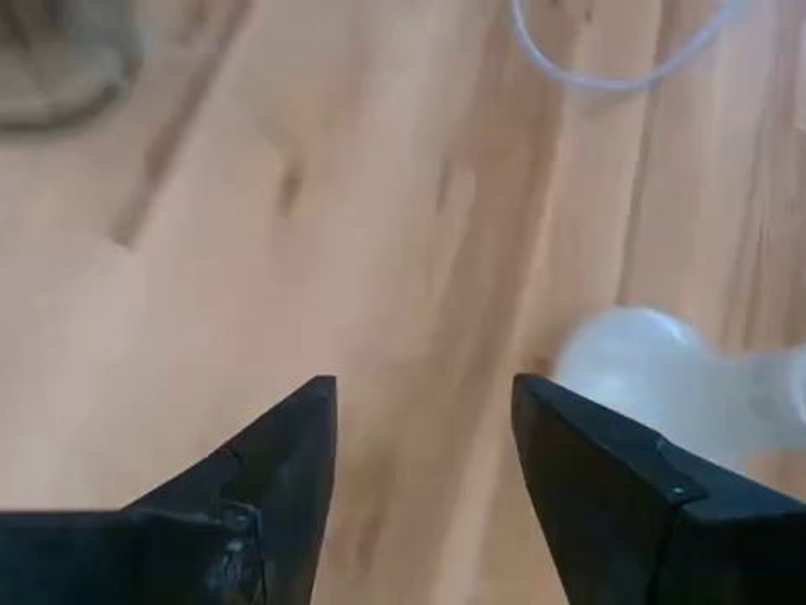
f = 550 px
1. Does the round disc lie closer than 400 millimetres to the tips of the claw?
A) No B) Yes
B)
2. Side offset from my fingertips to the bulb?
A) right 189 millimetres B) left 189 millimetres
A)
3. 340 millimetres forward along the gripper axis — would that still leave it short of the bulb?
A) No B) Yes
A)
